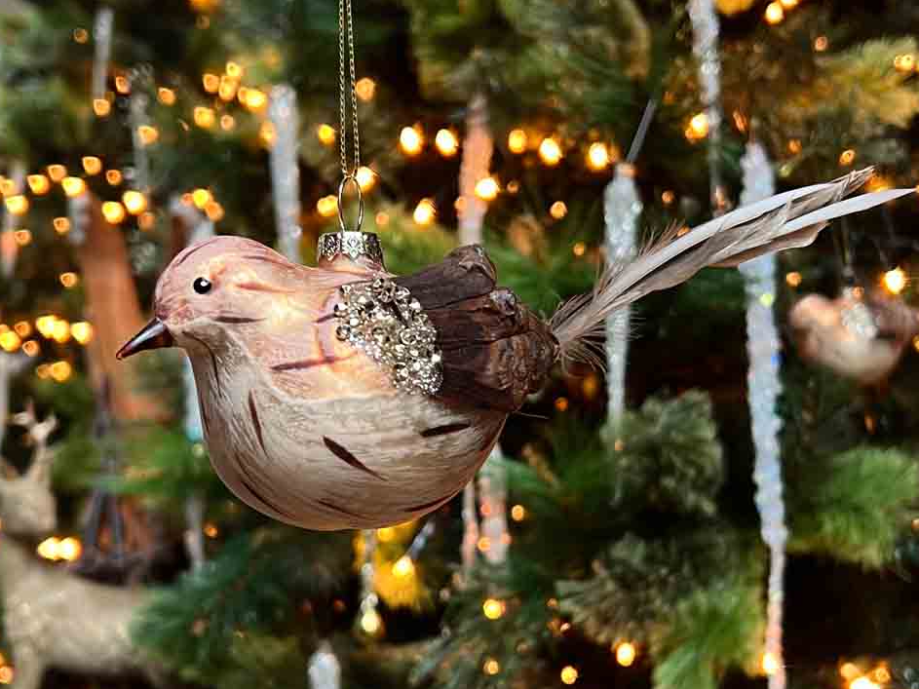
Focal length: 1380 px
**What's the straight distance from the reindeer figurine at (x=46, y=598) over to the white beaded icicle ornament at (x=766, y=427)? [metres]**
Just about 0.394 m.

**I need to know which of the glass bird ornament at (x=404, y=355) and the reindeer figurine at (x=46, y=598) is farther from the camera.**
The reindeer figurine is the more distant one.

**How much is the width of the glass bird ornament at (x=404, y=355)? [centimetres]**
I'd estimate 5.4 cm.

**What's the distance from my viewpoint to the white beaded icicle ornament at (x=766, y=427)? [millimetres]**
Estimated at 432 mm.

